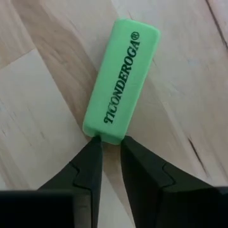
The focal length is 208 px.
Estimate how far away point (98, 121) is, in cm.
9.5
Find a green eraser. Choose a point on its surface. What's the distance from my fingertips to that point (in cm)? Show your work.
Where the fingertips would meet: at (114, 148), depth ≈ 10.9 cm
Green eraser: at (122, 79), depth ≈ 9.1 cm
Ahead = object depth - fingertip depth = 9.1 - 10.9 = -1.8 cm
Right of the fingertips ≈ 0.2 cm
Down from the fingertips ≈ -3.3 cm
Total distance = √(ahead² + right² + down²) = √((-1.8)² + 0.2² + (-3.3)²) = 3.8 cm
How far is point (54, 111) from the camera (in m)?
0.11
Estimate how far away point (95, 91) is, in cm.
9.4
